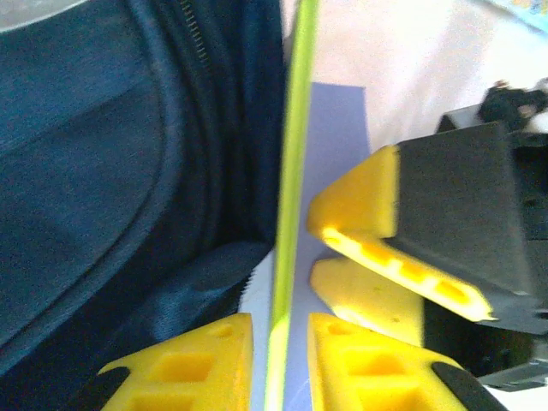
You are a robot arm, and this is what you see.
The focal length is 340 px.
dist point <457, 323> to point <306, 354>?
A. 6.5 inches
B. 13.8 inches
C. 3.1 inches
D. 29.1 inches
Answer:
C
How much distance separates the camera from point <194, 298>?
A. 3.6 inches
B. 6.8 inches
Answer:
A
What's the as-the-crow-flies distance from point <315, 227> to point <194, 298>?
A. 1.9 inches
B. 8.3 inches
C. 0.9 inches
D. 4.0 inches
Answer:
A
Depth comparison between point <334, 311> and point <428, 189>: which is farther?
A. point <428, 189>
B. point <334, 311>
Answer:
B
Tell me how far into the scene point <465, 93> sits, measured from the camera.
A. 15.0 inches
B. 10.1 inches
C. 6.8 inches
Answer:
B
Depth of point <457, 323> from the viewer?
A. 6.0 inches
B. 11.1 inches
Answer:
A
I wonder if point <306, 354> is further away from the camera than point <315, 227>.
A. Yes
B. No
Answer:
A
